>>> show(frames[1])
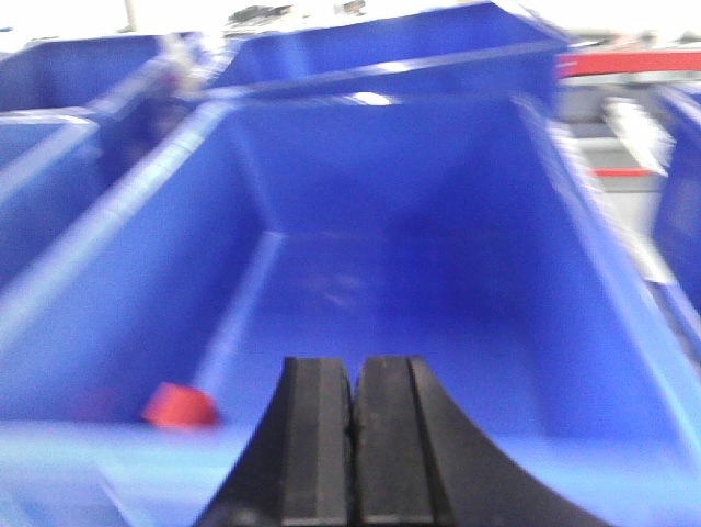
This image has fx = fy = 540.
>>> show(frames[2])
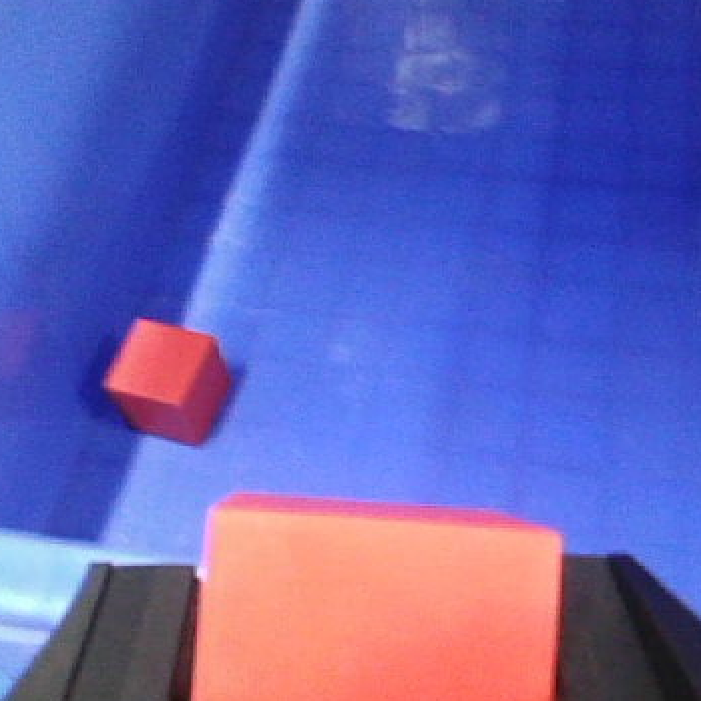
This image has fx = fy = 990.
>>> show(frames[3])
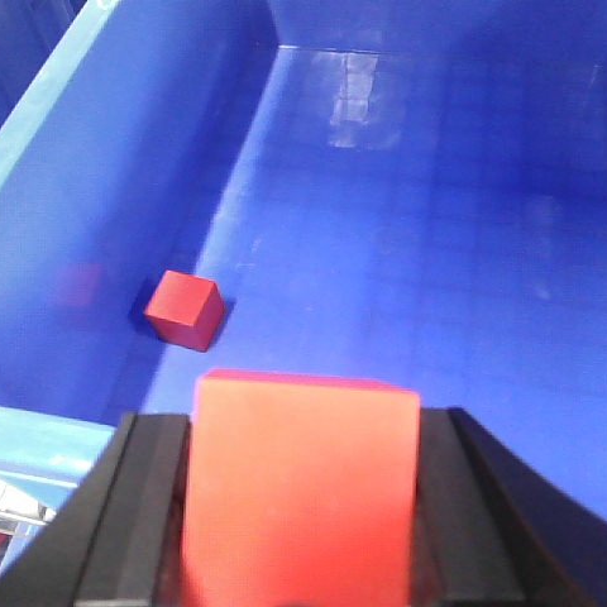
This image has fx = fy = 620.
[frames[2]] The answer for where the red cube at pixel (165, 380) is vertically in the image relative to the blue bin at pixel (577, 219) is down.
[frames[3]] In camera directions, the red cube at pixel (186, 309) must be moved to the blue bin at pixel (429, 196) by 6.8 in right, 3.3 in up and 3.4 in forward.
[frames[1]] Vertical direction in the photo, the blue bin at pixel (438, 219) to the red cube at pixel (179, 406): down.
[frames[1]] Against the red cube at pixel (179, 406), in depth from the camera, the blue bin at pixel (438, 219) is farther.
